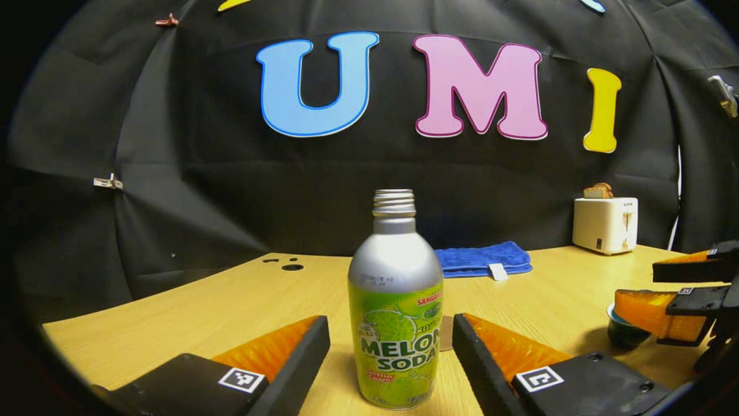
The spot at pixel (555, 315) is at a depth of 10.5 inches.
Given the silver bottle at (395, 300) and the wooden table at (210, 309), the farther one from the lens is the wooden table.
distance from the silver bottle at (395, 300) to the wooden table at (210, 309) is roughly 14.2 inches
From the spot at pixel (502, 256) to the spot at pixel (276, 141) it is 24.0 inches.
